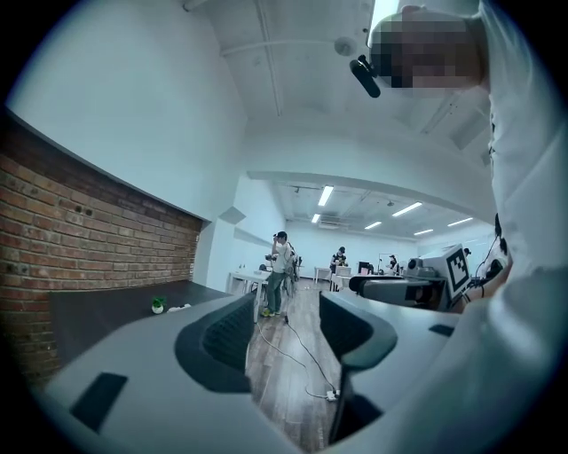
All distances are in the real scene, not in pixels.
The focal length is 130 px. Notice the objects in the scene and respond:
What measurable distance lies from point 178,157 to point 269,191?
266.3cm

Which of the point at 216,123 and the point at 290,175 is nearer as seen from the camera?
the point at 216,123

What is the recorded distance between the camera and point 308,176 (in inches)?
61.03

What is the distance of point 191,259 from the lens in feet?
4.072

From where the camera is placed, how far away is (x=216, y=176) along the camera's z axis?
4.310 feet

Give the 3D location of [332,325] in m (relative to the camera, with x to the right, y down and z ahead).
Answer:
(0.032, 0.065, 0.075)

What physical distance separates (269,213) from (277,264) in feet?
5.031

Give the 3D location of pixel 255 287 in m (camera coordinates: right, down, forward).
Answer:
(-0.812, 1.669, 3.518)

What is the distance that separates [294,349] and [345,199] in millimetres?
3935

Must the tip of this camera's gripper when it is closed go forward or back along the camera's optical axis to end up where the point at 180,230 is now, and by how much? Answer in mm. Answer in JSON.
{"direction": "forward", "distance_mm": 969}

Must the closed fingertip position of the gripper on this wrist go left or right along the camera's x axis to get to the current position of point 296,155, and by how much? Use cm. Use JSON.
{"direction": "right", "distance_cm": 14.9}

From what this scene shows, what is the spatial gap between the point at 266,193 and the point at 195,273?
2.393 meters

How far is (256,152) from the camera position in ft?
5.291

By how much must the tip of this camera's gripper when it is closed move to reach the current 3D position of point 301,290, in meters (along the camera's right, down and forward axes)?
(0.580, 2.099, 4.245)

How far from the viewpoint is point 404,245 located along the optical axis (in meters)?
4.211

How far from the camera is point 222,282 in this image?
5.051 ft

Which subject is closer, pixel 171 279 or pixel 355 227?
pixel 171 279

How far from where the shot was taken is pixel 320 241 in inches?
190.34

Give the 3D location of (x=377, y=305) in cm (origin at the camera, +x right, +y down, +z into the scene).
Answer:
(5.2, 4.4, 6.0)

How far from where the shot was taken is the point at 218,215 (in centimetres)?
136.6

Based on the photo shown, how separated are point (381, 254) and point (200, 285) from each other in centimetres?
558.3

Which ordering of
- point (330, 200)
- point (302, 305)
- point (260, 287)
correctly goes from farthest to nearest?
point (330, 200)
point (302, 305)
point (260, 287)

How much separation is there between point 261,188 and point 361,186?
1.944m

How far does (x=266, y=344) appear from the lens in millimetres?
1391

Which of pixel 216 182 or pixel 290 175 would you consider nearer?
pixel 216 182

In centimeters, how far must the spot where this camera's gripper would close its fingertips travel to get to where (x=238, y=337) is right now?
5.7

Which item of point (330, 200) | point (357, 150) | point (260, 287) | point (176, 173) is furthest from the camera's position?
point (330, 200)
